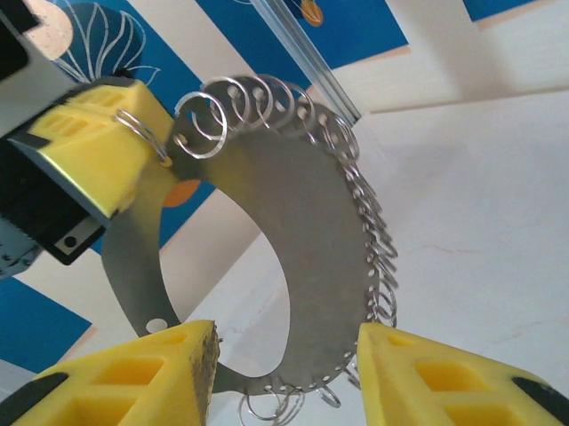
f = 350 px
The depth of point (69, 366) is three inches.
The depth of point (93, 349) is twenty-nine inches.
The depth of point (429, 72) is twenty-five inches.
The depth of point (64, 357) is twenty-eight inches.
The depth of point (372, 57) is twenty-eight inches.
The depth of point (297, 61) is thirty-three inches.
